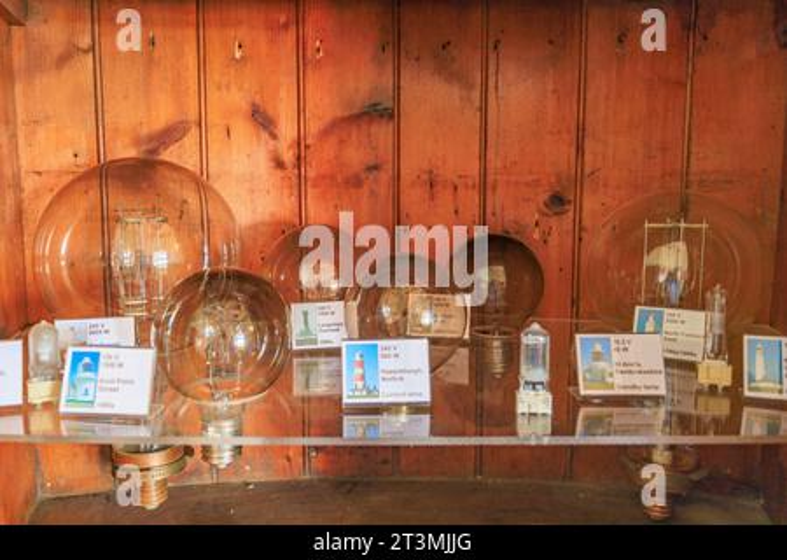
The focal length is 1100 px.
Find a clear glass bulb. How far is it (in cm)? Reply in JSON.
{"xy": [128, 238], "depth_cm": 128.7}
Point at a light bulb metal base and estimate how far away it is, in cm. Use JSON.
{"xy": [151, 469], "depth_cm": 130.0}
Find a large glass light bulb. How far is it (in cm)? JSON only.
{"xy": [222, 347], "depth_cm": 119.2}
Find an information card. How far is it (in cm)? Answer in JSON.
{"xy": [107, 382], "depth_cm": 118.6}
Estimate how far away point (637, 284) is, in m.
1.342
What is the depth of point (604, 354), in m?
1.238
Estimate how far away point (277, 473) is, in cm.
151.6
